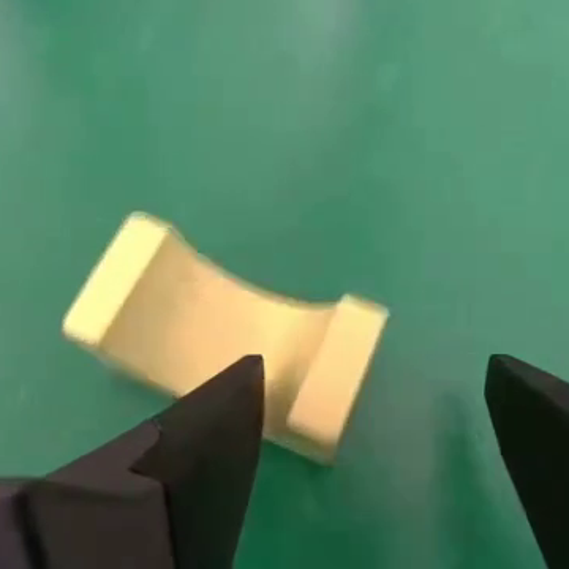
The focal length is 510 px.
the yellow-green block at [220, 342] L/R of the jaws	Left.
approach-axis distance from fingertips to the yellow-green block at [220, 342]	9 millimeters.
